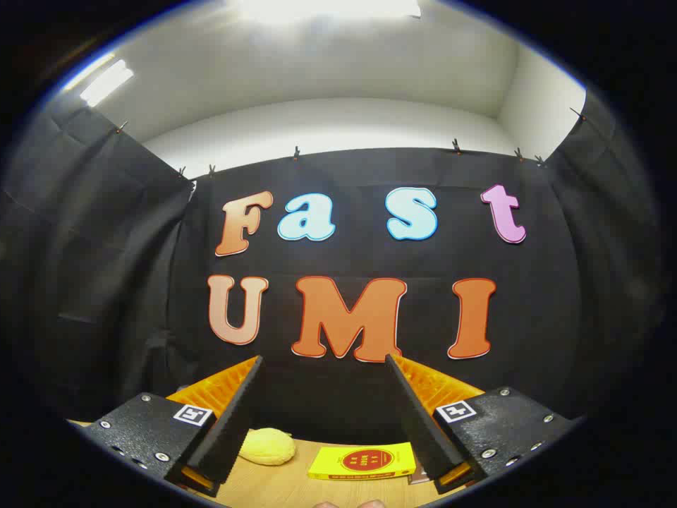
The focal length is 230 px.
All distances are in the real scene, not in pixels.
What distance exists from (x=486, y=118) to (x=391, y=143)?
4.323 ft

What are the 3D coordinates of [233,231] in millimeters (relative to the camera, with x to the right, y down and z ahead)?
(-469, -123, 963)

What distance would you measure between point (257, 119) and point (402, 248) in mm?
1995

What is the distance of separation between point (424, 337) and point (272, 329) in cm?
50.4

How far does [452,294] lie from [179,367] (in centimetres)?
117.7

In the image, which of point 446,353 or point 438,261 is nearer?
point 446,353

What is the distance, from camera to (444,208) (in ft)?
2.519

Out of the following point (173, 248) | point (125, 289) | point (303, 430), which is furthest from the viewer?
point (173, 248)

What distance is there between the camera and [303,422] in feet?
1.864

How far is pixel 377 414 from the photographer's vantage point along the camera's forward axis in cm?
54.1

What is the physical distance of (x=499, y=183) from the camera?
0.752m

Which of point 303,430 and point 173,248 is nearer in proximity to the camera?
point 303,430

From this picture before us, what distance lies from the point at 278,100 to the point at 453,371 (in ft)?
8.823

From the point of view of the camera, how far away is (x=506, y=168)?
0.773 metres

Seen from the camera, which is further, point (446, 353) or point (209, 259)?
point (209, 259)

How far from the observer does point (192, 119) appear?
189.0 centimetres

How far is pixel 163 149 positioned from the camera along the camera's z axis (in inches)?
76.11

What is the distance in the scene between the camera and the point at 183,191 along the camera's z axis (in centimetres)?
116.9

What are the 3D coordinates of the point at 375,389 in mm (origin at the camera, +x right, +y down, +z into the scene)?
(120, 465, 583)

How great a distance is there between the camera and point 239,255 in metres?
0.901

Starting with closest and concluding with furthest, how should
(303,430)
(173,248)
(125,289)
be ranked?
1. (303,430)
2. (125,289)
3. (173,248)

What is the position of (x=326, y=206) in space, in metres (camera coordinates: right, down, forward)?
(-0.044, -0.214, 0.889)

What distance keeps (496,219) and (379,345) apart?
2.145 ft
